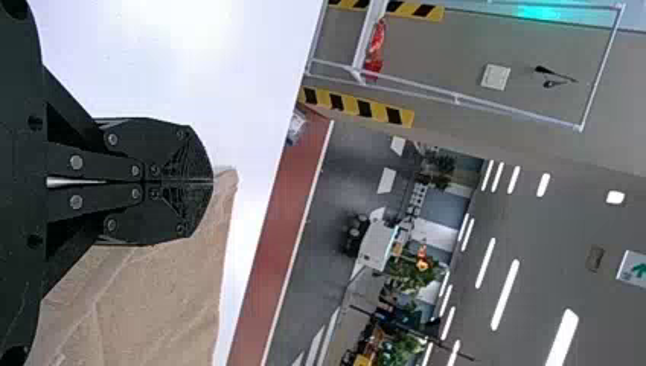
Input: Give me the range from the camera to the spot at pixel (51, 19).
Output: 21.2 centimetres.
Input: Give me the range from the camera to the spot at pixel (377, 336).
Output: 1217.4 centimetres.
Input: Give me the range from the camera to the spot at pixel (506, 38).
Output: 177.4 centimetres.
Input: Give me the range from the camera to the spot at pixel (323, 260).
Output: 429.8 centimetres.
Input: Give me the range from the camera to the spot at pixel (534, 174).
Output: 629.3 centimetres.
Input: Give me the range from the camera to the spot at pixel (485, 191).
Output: 1086.1 centimetres.
